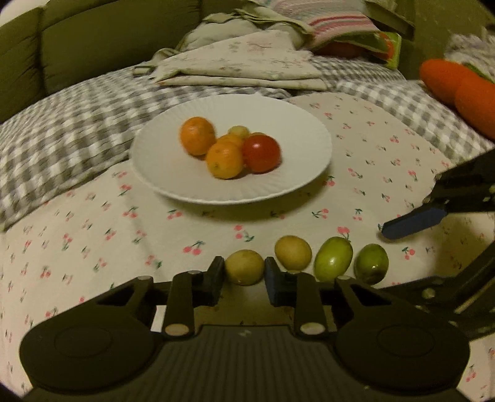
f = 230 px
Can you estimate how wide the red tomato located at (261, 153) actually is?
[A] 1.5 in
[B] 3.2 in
A
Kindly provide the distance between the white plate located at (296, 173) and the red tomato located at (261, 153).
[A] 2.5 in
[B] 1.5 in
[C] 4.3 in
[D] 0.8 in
B
